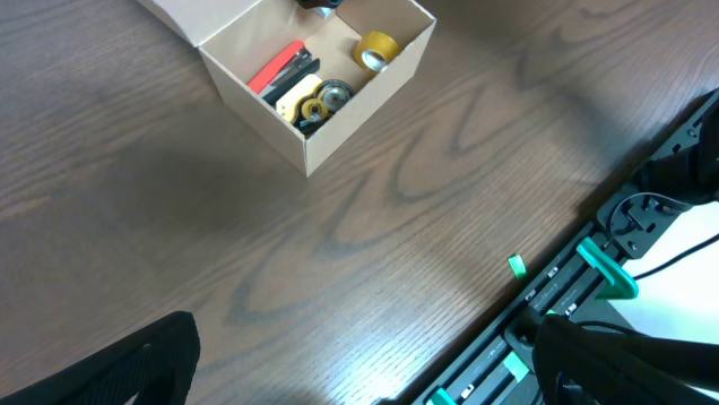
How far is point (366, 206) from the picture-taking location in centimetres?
41.3

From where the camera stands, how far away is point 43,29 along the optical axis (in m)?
0.428

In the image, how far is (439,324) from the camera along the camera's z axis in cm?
38.8

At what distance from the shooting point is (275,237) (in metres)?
0.394

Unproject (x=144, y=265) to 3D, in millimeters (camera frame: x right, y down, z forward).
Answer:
(-219, 64, 373)

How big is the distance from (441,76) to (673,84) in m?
0.340

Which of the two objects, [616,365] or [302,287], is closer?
[616,365]

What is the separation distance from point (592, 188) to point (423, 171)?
21.7 cm

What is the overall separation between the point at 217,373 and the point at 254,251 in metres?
0.122

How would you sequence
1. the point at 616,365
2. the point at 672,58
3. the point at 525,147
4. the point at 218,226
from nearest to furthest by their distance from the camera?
the point at 616,365, the point at 218,226, the point at 525,147, the point at 672,58

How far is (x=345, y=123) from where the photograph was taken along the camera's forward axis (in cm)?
37.9

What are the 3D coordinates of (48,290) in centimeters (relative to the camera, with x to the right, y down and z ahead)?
(-30.4, 8.5, 35.8)

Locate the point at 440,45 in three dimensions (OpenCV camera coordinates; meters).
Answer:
(0.107, -0.206, 0.481)

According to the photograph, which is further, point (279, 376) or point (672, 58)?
point (672, 58)

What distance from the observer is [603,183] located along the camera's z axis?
453mm

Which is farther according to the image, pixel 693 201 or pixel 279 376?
pixel 693 201

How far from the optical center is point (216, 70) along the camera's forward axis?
34.5cm

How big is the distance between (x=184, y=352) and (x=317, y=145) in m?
0.283

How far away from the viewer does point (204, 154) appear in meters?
0.409

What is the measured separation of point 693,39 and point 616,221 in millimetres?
355

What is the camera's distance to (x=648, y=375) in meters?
0.062

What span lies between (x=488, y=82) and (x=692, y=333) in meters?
0.379

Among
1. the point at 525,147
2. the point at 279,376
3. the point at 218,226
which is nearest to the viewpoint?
the point at 279,376
